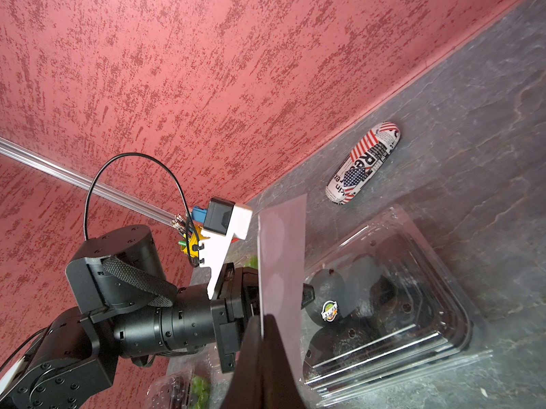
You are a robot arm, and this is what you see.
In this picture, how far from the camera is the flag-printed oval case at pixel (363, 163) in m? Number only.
0.409

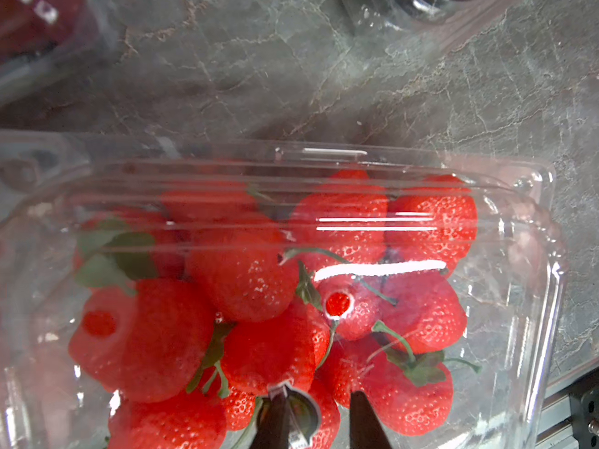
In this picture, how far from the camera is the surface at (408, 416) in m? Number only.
0.132

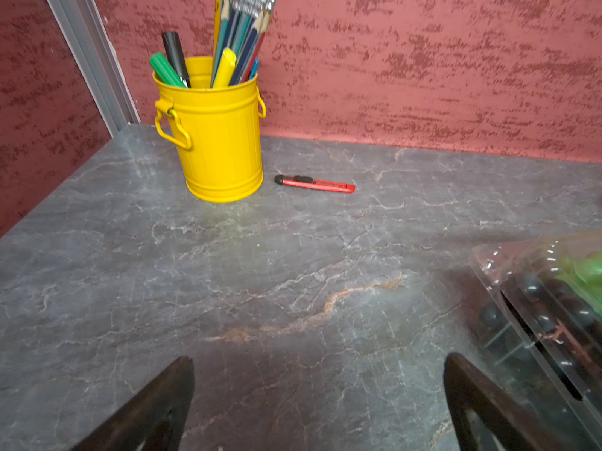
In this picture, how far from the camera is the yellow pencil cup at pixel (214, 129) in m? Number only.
0.242

